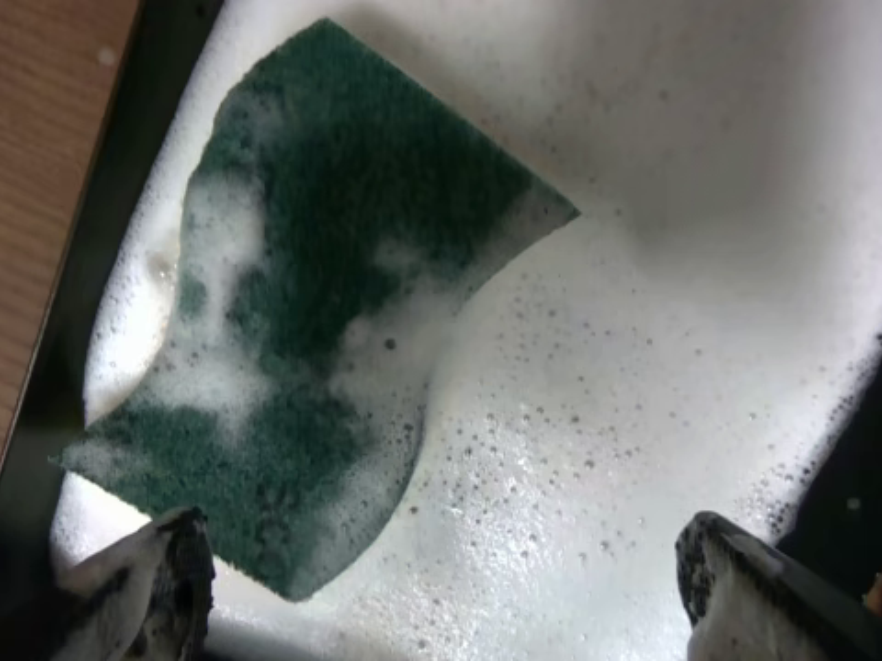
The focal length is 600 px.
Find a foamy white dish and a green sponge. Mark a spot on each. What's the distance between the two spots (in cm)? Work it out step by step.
Foamy white dish: pixel (761, 134), depth ≈ 15.0 cm
Green sponge: pixel (361, 208), depth ≈ 13.3 cm
Difference in the image plane ≈ 10.1 cm
Depth difference = 15.0 − 13.3 = 1.7 cm
Total distance = √(difference in the image plane² + depth difference²) = √(10.1² + 1.7²) = 10.2 cm
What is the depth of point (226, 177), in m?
0.132
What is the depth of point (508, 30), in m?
0.148
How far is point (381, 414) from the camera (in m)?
0.144
